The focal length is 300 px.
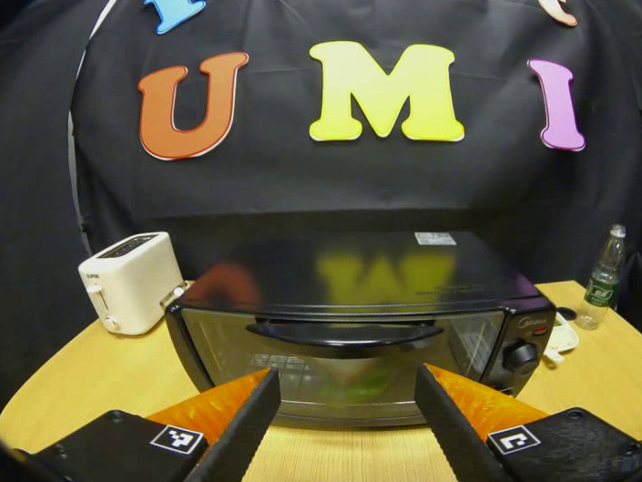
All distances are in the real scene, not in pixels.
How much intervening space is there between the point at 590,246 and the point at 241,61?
1057 mm

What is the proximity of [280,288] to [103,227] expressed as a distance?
0.743m

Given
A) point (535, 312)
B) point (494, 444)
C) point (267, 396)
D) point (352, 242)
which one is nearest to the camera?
point (494, 444)

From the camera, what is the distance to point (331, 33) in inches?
19.96

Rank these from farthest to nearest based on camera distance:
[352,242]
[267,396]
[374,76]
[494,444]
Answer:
[374,76] → [352,242] → [267,396] → [494,444]

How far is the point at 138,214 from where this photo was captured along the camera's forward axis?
0.638 m

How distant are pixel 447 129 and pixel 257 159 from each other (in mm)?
409

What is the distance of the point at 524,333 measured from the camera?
6.79 inches

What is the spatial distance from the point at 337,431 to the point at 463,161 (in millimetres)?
592

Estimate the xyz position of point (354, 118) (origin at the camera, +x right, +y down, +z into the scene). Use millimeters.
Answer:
(64, -287, 549)

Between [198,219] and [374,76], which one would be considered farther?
[198,219]

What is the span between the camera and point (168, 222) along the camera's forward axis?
2.077ft

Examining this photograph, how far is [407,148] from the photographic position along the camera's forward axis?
54.9 centimetres

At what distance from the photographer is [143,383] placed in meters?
0.322

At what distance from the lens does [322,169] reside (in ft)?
1.885

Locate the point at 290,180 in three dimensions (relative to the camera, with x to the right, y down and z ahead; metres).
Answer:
(-0.063, -0.140, 0.585)

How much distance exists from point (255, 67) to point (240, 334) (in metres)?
0.629

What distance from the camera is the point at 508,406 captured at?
0.079 metres

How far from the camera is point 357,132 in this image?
554 mm

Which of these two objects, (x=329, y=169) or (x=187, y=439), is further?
(x=329, y=169)

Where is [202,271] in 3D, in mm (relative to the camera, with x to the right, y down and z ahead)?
(-287, 79, 656)

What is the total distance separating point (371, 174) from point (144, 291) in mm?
508

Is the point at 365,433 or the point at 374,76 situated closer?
the point at 365,433
